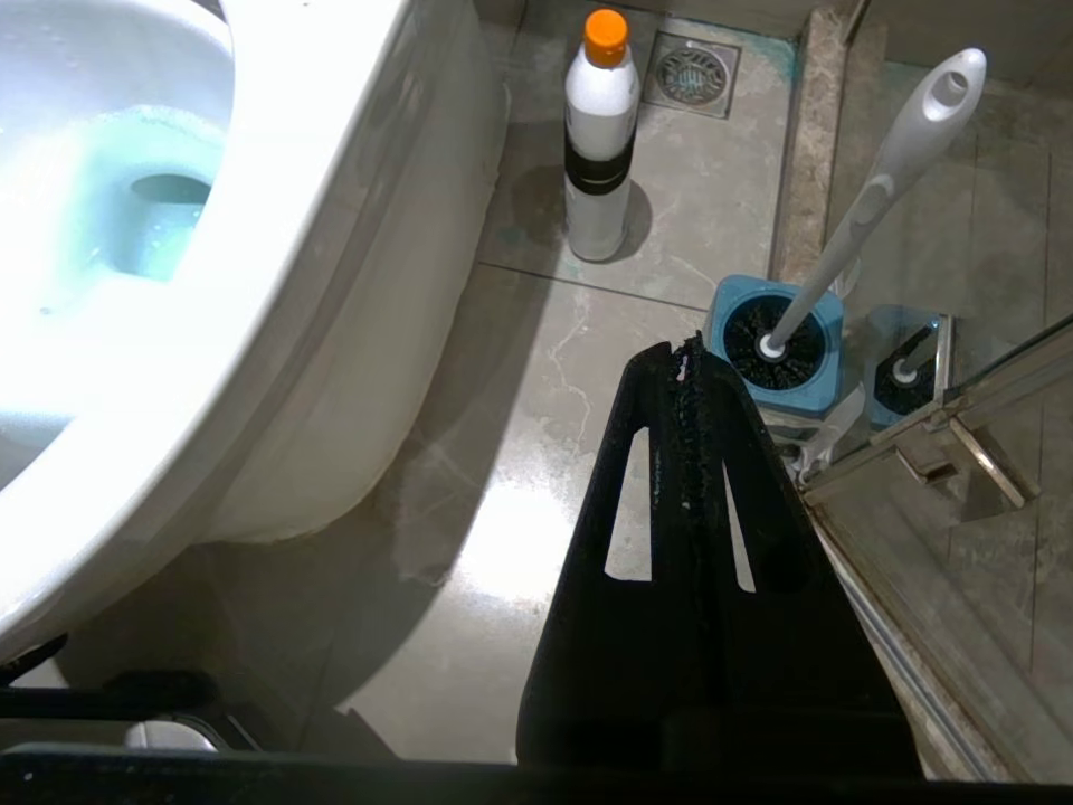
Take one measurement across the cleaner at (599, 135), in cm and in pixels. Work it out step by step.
True size ≈ 5.7 cm
Endpoints: (563, 134), (635, 136)
Size in pixels = √((635 − 563)² + (136 − 134)²) = 72 px
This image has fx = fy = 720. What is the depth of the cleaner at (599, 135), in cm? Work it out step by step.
Depth = focal length × true size ÷ size in pixels = 720 × 5.7 ÷ 72 = 57.0 cm
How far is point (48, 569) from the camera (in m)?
0.262
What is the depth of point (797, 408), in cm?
53.5
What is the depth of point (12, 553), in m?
0.263
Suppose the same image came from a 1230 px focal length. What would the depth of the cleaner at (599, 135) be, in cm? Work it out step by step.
Depth = focal length × true size ÷ size in pixels = 1230 × 5.7 ÷ 72 = 97.4 cm
